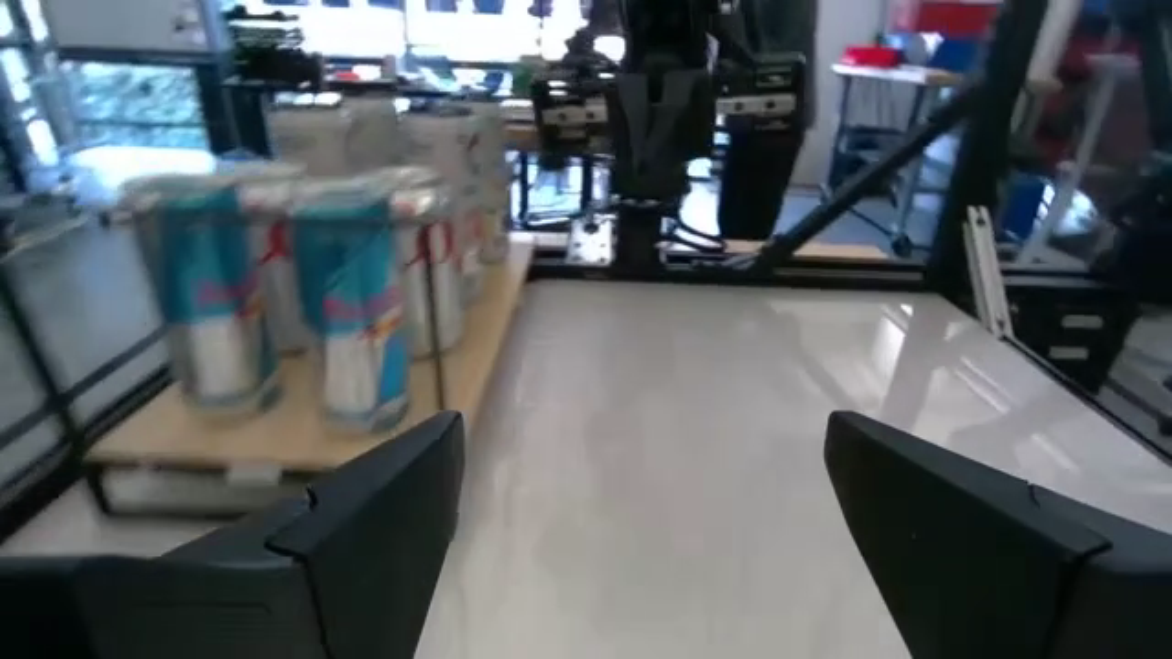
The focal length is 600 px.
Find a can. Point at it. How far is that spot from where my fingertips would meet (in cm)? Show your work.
Where the fingertips would meet: at (646, 438), depth ≈ 11.0 cm
Can: at (343, 235), depth ≈ 29.0 cm
Ahead = object depth - fingertip depth = 29.0 - 11.0 = 18.0 cm
Right of the fingertips ≈ -13.2 cm
Down from the fingertips ≈ -6.8 cm
Total distance = sqrt(ahead^2 + right^2 + down^2) = sqrt(18.0^2 + (-13.2)^2 + (-6.8)^2) = 23.3 cm
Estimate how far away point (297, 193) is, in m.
0.300
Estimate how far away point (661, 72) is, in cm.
39.9
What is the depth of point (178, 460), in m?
0.315
